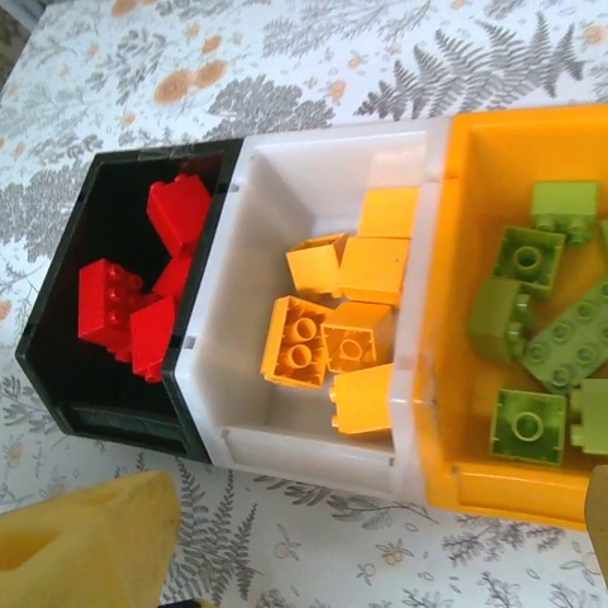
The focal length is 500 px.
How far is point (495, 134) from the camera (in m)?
0.231
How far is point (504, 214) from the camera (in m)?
0.282
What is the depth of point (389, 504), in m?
0.261
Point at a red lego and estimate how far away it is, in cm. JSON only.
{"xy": [151, 323], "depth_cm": 28.4}
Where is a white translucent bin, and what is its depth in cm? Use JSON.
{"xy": [300, 184], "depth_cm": 30.0}
